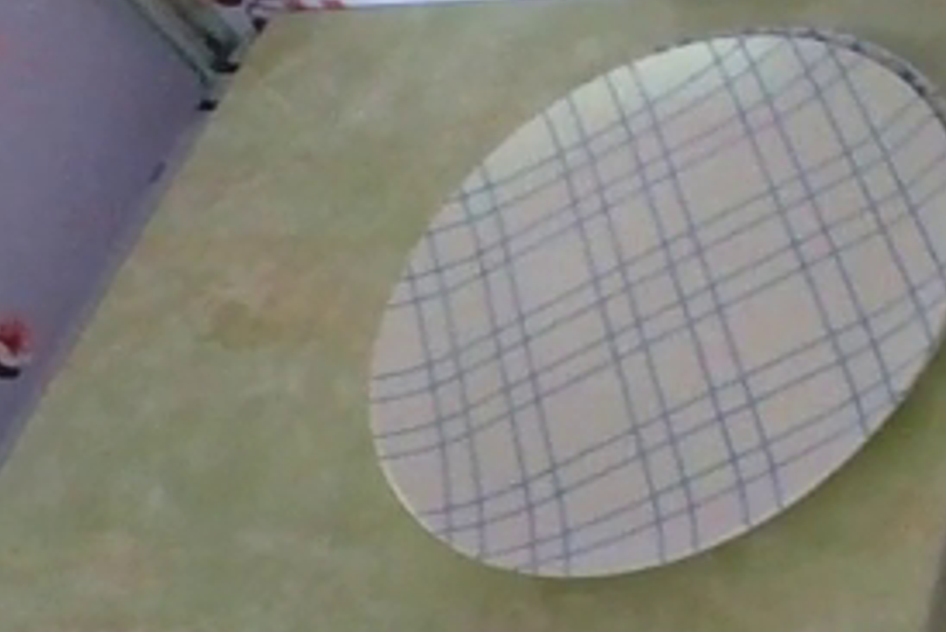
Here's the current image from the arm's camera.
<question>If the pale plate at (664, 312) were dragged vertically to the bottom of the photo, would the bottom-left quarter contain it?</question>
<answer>No</answer>
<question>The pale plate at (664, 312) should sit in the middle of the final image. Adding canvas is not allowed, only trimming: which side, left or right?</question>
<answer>Left</answer>
